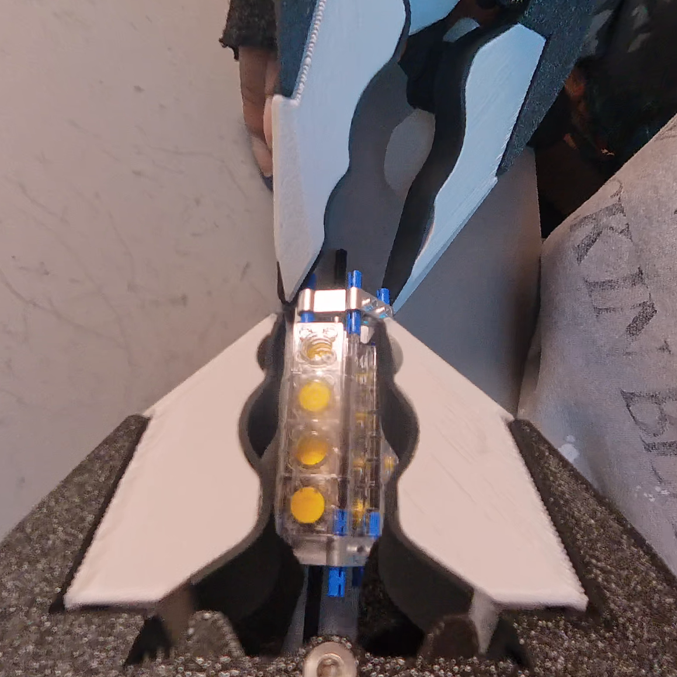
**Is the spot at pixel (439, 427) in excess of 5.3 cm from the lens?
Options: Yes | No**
Yes

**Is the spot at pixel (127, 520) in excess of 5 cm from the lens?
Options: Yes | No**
Yes

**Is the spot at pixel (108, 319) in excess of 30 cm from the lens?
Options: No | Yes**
No

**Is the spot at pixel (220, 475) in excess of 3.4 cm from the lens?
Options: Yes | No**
Yes

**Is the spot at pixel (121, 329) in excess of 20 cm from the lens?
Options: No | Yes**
No

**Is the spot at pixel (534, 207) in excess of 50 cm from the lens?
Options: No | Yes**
No

